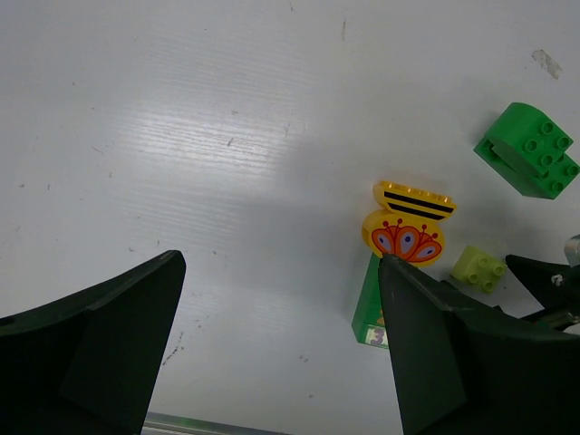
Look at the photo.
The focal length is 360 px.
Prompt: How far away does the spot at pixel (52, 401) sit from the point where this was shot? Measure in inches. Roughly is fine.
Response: 3

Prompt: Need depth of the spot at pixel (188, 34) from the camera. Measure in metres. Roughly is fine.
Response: 0.29

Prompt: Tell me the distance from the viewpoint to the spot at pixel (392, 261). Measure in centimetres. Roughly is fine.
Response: 13

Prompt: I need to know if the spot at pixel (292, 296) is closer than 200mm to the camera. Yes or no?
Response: no

